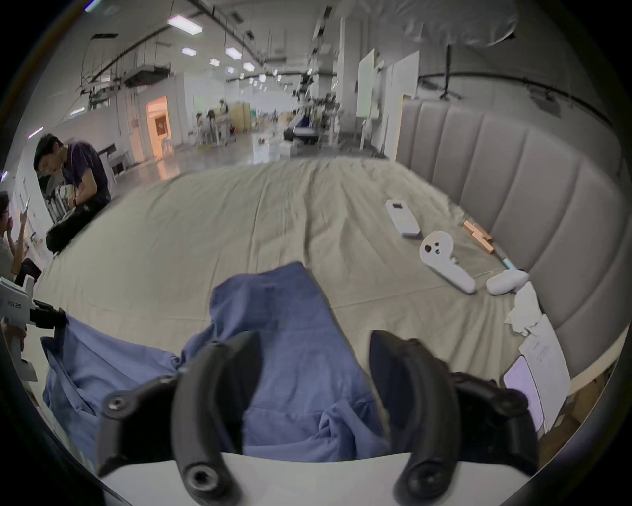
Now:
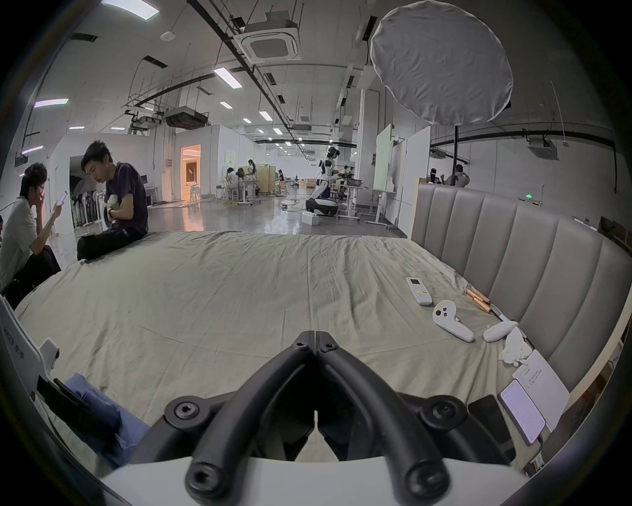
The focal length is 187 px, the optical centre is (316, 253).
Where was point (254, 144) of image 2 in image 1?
[225, 84]
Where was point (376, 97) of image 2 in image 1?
[358, 25]
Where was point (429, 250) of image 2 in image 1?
[416, 172]
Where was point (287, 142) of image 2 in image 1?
[262, 77]
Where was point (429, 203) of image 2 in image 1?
[415, 119]
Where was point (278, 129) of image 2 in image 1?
[249, 65]
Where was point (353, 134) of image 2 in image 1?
[333, 64]
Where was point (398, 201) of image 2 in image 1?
[384, 128]
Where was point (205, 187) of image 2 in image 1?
[176, 137]
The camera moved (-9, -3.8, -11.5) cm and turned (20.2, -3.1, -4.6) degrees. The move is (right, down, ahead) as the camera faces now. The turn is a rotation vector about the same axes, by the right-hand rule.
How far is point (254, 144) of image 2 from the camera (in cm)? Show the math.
In image 1: (225, 84)
Lens distortion: too large to triangulate
Depth ~ 632.9 cm
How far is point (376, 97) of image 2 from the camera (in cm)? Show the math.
In image 1: (358, 25)
Lens distortion: too large to triangulate
Depth ~ 440.1 cm
